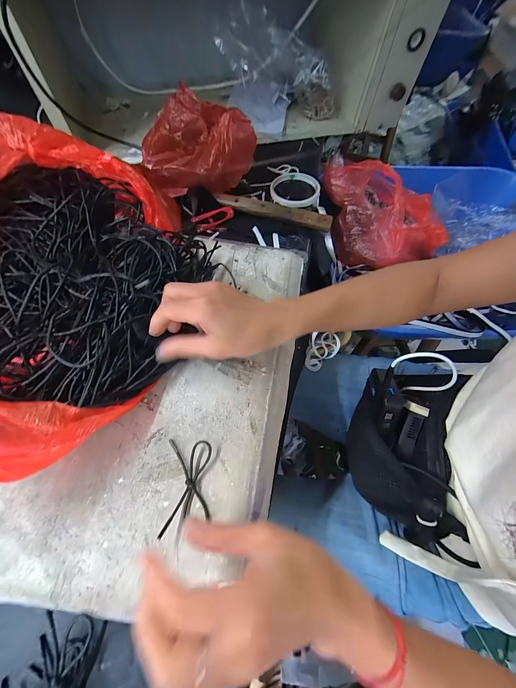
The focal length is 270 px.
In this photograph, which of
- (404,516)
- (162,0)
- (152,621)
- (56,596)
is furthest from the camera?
(162,0)

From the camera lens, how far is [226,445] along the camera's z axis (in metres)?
0.26

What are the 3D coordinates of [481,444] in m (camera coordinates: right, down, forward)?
(0.203, 0.091, 0.245)

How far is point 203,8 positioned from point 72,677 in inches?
32.81

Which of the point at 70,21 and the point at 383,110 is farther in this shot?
the point at 383,110

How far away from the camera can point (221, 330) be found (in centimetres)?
23.3

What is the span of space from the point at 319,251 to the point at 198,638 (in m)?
0.45

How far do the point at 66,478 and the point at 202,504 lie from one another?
125 millimetres

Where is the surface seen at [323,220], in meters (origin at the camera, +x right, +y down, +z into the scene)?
(0.103, -0.193, 0.423)

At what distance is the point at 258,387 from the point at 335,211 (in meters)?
0.51

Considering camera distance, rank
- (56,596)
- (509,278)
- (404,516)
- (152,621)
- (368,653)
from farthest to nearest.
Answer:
(404,516), (509,278), (56,596), (368,653), (152,621)

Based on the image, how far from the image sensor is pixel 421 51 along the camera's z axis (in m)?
0.47

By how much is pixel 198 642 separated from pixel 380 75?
2.509 feet

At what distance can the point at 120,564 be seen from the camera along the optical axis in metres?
0.21

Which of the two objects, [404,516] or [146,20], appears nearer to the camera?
[404,516]

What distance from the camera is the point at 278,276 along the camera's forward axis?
0.36 metres

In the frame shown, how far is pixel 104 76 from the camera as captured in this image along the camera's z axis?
1.802 feet

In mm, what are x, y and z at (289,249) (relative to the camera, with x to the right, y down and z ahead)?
(48, -146, 415)

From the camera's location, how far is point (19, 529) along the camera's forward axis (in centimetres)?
22.2

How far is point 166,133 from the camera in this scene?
46.0cm

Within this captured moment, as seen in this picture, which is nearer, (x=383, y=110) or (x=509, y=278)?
(x=509, y=278)

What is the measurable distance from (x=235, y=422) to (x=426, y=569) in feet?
0.92

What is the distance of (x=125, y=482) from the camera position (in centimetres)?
24.2
